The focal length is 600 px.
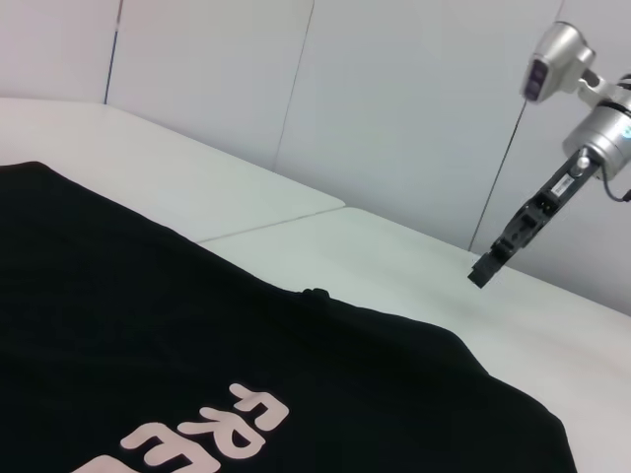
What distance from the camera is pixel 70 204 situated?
0.64 meters

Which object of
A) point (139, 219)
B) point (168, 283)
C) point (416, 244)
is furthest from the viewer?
point (416, 244)

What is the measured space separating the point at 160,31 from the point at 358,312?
0.76m

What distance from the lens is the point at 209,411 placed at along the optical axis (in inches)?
15.01

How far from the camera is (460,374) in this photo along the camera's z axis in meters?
0.49

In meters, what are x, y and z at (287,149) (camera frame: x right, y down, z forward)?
(-0.037, -0.160, 1.054)

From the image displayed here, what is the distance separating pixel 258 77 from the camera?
1046mm

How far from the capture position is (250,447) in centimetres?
35.9

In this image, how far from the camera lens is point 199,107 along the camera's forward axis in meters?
1.10

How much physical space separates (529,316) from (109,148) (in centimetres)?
63.0

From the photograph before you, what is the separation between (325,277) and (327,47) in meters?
0.48

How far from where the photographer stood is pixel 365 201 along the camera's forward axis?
1.01m

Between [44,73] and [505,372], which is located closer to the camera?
[505,372]

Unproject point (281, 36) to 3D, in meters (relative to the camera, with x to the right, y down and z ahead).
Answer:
(-0.045, -0.342, 1.013)

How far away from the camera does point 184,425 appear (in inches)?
14.28

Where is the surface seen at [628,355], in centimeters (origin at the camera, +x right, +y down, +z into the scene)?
(35.7, 12.8, 67.6)

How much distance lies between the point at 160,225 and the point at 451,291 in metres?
0.35

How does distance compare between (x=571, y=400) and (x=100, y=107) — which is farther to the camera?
(x=100, y=107)

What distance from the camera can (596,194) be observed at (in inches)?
33.36

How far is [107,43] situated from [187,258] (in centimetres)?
69.9

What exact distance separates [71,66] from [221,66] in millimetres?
267

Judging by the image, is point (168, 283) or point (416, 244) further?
point (416, 244)

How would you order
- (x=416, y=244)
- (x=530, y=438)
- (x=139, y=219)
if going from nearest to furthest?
(x=530, y=438)
(x=139, y=219)
(x=416, y=244)
